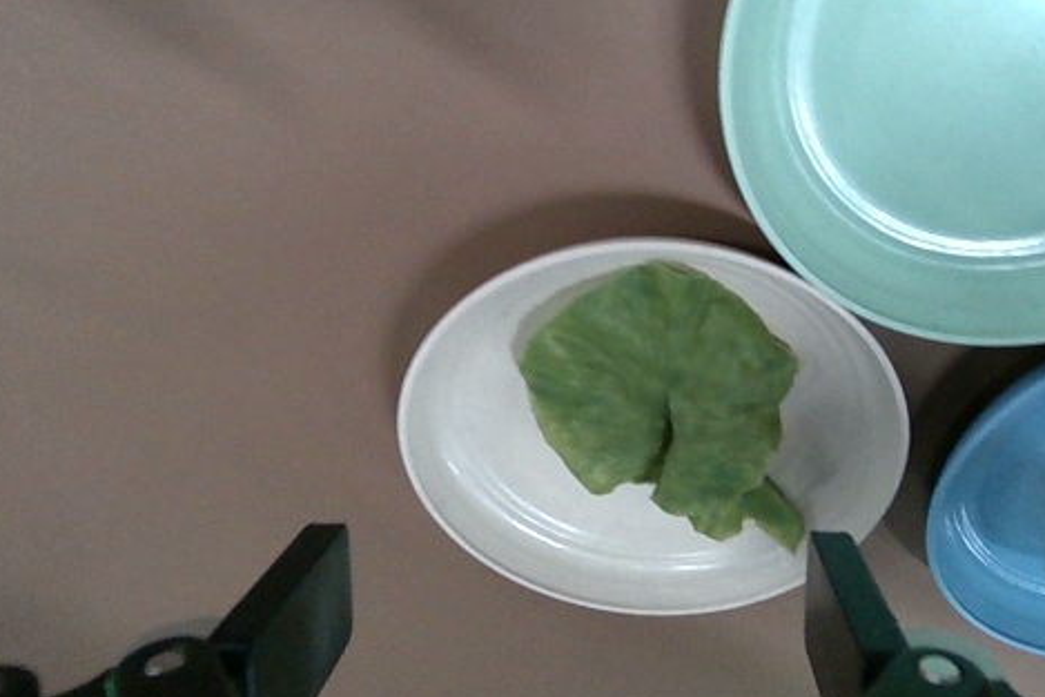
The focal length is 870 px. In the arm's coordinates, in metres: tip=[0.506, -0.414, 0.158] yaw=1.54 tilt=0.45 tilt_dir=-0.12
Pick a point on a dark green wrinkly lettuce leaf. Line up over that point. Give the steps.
Dark green wrinkly lettuce leaf: at (662, 397)
Spot straight below the gripper: (620, 198)
Gap right in the image: about 0.015 m
Gap up in the image: about -0.074 m
Image right, in the arm's axes = (cos(yaw), sin(yaw)) = (cos(1.54), sin(1.54)) = (0.031, 1.000)
Image up, in the arm's axes = (-sin(yaw), cos(yaw)) = (-1.000, 0.031)
Move = gap right * image right + gap up * image up = 0.015 * (0.031, 1.000) + (-0.074) * (-1.000, 0.031) = (0.074, 0.013) m
Target = tip + move = (0.506, -0.414) + (0.074, 0.013) = (0.580, -0.401) m
Length of the move = sqrt(0.074^2 + 0.013^2) = 0.075 m
Lined up before moving (within 0.02 m)? 0.075 >= 0.02, so no
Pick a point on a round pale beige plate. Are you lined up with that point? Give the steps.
Round pale beige plate: at (469, 468)
Spot straight below the gripper: (620, 198)
Gap right in the image: about -0.065 m
Gap up in the image: about -0.119 m
Image right, in the arm's axes = (cos(yaw), sin(yaw)) = (cos(1.54), sin(1.54)) = (0.031, 1.000)
Image up, in the arm's axes = (-sin(yaw), cos(yaw)) = (-1.000, 0.031)
Move = gap right * image right + gap up * image up = -0.065 * (0.031, 1.000) + (-0.119) * (-1.000, 0.031) = (0.117, -0.069) m
Target = tip + move = (0.506, -0.414) + (0.117, -0.069) = (0.623, -0.483) m
Length of the move = sqrt(0.117^2 + (-0.069)^2) = 0.136 m
Lined up (within 0.02 m)? 0.136 >= 0.02, so no
